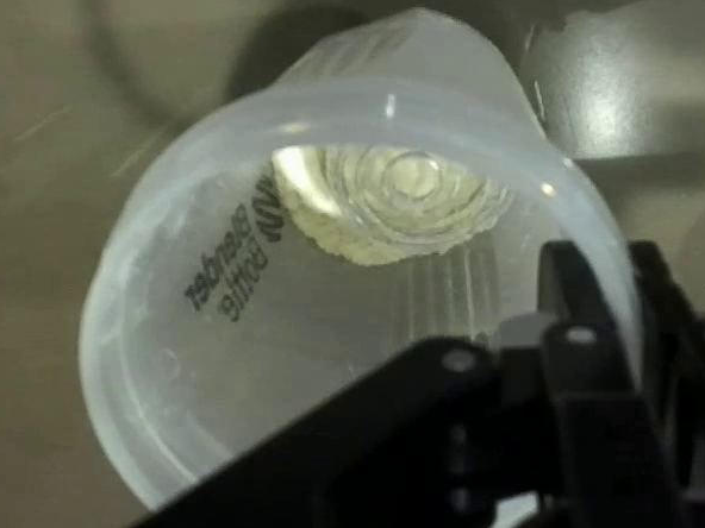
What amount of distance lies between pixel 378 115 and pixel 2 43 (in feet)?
0.677

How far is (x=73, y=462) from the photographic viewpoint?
1.275ft

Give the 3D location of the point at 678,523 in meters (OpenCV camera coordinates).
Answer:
(0.031, 0.025, 0.081)

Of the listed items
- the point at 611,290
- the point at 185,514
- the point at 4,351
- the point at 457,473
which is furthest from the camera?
the point at 4,351

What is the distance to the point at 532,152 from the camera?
0.467ft

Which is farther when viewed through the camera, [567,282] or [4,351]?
[4,351]

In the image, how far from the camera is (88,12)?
11.58 inches

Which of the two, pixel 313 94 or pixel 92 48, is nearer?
pixel 313 94

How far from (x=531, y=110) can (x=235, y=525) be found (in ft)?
0.693

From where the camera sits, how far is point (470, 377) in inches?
4.58

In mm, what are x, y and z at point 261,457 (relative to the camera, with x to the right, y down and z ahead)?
(-10, 22, 104)

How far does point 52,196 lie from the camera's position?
1.080 feet

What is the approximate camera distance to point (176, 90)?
30.2 cm

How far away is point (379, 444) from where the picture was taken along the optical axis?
0.340 feet

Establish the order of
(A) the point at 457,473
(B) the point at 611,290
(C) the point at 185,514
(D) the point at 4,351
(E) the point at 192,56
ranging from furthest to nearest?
1. (D) the point at 4,351
2. (E) the point at 192,56
3. (B) the point at 611,290
4. (A) the point at 457,473
5. (C) the point at 185,514

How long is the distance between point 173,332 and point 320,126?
63mm

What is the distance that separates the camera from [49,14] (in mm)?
297

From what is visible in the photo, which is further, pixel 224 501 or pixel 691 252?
pixel 691 252

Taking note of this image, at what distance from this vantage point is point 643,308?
14.2 centimetres

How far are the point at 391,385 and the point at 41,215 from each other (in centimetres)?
25.0

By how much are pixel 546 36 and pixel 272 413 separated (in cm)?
15.4

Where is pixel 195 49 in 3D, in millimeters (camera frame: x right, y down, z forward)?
(-51, -72, 294)

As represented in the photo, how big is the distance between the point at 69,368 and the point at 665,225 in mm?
237
